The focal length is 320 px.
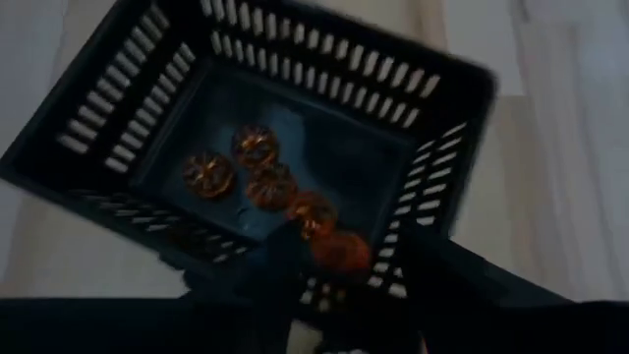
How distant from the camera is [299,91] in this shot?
174 millimetres

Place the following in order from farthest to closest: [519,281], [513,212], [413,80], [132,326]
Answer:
1. [513,212]
2. [413,80]
3. [519,281]
4. [132,326]

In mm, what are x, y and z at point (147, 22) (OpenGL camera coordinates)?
(-76, 70, -141)

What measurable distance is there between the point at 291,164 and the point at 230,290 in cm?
11.0

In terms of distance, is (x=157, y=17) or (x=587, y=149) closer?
(x=157, y=17)

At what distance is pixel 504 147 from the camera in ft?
0.571

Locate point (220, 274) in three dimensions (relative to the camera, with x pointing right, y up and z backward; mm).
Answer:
(-21, -20, -68)

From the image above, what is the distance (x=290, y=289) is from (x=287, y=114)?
10.7 centimetres

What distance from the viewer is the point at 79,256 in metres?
0.153

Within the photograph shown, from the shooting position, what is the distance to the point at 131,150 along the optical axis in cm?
15.6

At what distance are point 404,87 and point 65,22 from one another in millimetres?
201

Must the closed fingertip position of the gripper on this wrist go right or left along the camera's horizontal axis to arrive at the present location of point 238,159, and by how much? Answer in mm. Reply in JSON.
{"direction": "left", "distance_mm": 51}

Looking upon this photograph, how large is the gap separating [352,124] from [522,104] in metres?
0.099

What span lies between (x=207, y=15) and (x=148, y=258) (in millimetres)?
120

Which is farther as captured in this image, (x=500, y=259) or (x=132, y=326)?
(x=500, y=259)

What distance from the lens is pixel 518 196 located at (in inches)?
6.56

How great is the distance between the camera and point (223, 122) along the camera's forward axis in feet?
0.565

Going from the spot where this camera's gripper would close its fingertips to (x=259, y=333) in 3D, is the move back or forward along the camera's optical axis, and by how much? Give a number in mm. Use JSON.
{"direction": "back", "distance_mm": 47}

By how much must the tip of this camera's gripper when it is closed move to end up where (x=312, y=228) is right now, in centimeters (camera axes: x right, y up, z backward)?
(-1.4, -0.5, -4.0)

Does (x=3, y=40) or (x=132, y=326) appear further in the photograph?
(x=3, y=40)

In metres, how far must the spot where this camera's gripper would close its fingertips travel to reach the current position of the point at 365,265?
0.041

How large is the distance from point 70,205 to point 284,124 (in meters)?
0.100

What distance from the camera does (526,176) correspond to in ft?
0.557

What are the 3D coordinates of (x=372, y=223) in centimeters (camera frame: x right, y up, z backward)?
(2.7, -2.2, -16.0)

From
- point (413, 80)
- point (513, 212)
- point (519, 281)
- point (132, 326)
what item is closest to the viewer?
point (132, 326)

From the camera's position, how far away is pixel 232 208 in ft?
0.525

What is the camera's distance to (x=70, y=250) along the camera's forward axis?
0.154 metres
